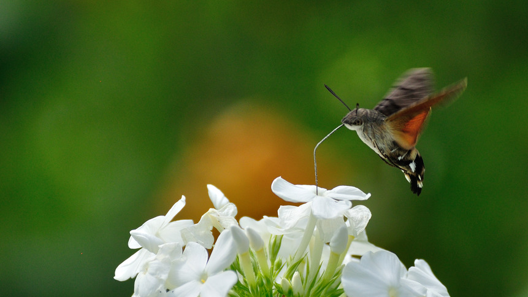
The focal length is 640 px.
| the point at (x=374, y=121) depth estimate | 21.7 cm |
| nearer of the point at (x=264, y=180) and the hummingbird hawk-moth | The hummingbird hawk-moth |
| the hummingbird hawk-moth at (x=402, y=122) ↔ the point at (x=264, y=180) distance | 11.3 cm |
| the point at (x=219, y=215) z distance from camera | 19.2 cm |
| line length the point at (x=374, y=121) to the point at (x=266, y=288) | 6.8 cm |
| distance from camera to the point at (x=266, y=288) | 19.0 cm |
